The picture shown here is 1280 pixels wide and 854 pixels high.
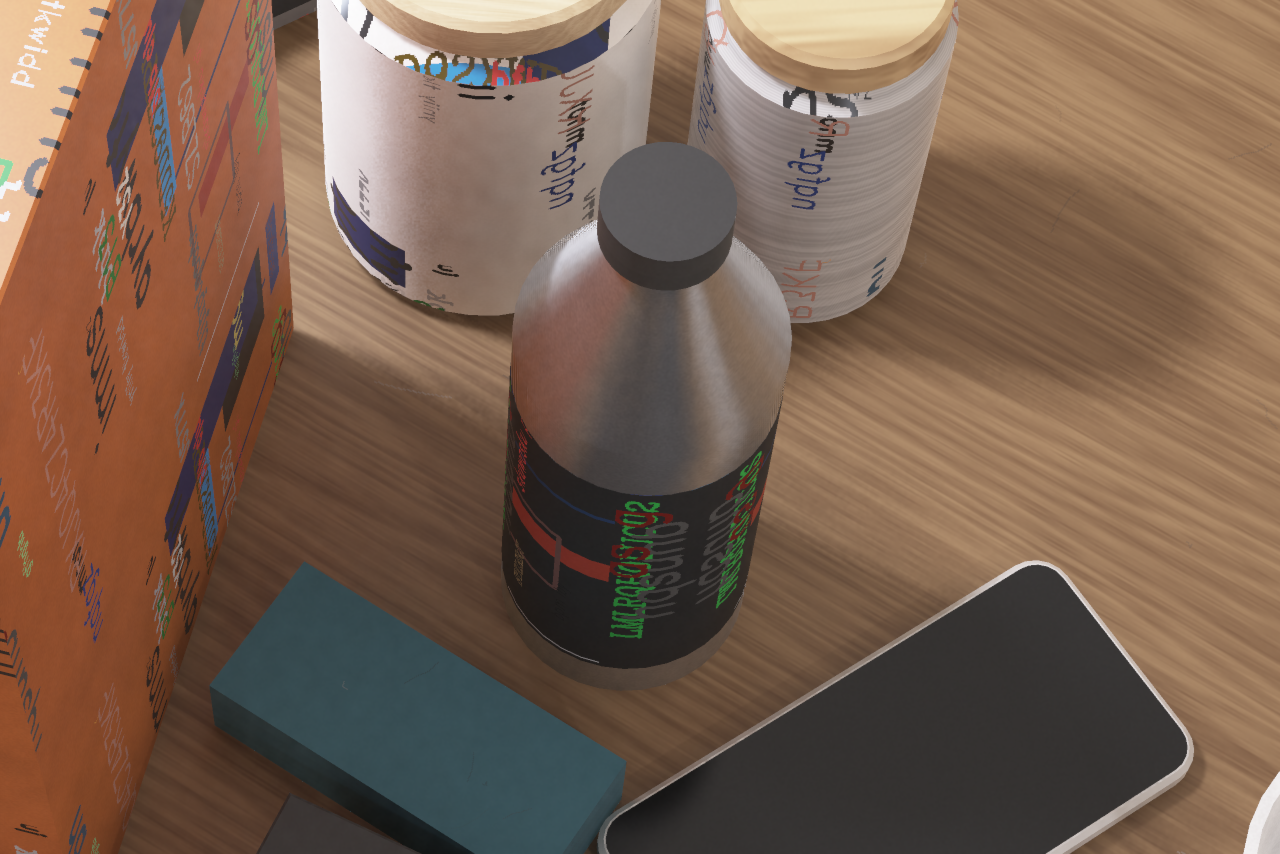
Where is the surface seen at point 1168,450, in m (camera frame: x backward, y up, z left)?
(-0.976, -0.006, -0.145)

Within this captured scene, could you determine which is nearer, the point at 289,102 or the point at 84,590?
the point at 84,590

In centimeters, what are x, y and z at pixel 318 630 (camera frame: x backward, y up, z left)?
(-90.9, -5.2, 8.2)

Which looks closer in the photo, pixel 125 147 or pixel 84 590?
pixel 125 147

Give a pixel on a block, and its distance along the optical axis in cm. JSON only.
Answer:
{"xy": [409, 730], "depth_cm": 89.9}

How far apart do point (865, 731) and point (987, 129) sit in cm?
19.4

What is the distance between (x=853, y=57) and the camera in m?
0.870

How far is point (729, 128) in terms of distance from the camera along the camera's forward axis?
911mm

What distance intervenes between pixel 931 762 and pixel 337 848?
16.0 centimetres

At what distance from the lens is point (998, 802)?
91.8 cm

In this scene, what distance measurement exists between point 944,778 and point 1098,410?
12.2cm

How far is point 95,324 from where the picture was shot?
28.85 inches

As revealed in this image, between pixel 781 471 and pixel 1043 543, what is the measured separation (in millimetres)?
73

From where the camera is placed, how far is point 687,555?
2.837 ft

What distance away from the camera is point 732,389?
31.82 inches

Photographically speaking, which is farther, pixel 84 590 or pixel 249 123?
pixel 249 123

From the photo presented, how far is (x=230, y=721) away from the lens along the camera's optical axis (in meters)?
0.915

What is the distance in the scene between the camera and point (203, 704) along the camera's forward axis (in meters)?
0.928
